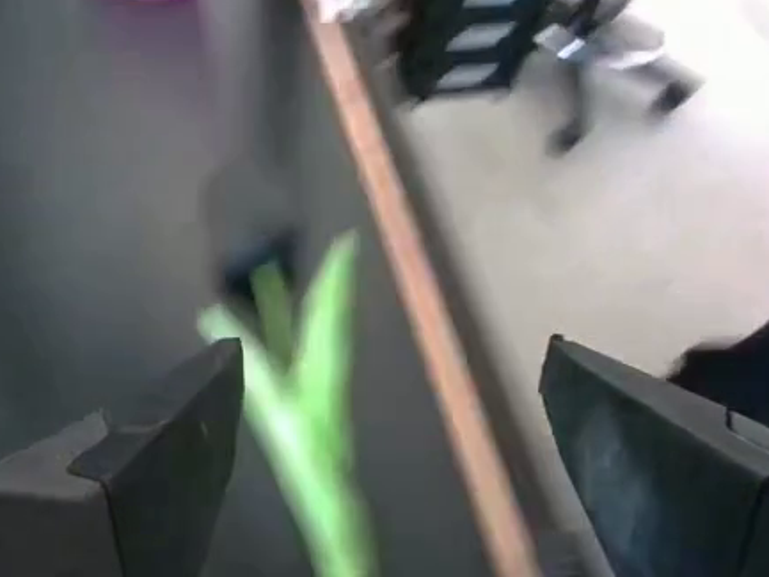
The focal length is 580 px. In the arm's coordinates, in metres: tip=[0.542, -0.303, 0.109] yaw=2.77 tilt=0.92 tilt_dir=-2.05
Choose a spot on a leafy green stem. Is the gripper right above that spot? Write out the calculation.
Leafy green stem: at (302, 409)
Going straight down, the gripper lands at: (332, 479)
Error right in the image ~ -0.010 m
Error up in the image ~ 0.024 m
Image right, in the arm's axes = (cos(yaw), sin(yaw)) = (cos(2.77), sin(2.77)) = (-0.932, 0.363)
Image up, in the arm's axes = (-sin(yaw), cos(yaw)) = (-0.363, -0.932)
Move = error right * image right + error up * image up = -0.010 * (-0.932, 0.363) + 0.024 * (-0.363, -0.932) = (0.001, -0.026) m
Goal = tip + move = (0.542, -0.303) + (0.001, -0.026) = (0.543, -0.329) m
Distance to move = sqrt(0.001**2 + (-0.026)**2) = 0.026 m
Lined up (within 0.02 m)? 0.026 >= 0.02, so no
